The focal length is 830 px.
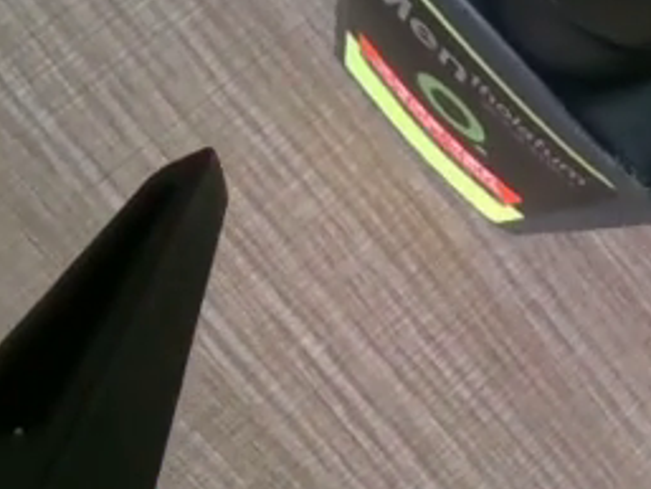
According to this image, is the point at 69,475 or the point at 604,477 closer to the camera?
the point at 69,475

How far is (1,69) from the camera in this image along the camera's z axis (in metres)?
0.203

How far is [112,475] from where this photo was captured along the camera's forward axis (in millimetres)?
91

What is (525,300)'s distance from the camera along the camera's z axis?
20.3cm

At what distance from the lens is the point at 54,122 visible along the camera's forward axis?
204 mm

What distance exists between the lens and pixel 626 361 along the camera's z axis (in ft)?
0.667

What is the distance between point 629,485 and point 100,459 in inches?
6.27

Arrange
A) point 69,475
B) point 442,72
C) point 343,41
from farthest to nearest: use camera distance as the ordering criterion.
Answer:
point 343,41
point 442,72
point 69,475

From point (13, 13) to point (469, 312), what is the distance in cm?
12.7

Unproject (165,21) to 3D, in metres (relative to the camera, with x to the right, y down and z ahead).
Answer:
(-0.036, -0.053, 0.202)

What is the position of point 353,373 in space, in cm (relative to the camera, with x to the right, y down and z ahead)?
(0.8, 3.1, 20.5)

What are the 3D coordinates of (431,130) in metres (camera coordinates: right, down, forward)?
(0.022, -0.023, 0.163)

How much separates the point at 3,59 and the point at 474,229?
0.380 ft

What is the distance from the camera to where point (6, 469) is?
0.258 ft

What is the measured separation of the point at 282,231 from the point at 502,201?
5.9 cm

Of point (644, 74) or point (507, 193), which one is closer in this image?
point (644, 74)

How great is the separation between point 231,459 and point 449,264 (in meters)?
0.070

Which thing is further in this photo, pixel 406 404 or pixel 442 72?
pixel 406 404

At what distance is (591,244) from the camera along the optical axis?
0.662ft

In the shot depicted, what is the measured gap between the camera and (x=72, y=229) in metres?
0.205

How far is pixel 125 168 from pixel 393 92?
72mm

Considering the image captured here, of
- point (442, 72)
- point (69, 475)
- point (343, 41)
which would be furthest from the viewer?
point (343, 41)

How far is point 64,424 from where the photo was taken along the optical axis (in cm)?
8.3
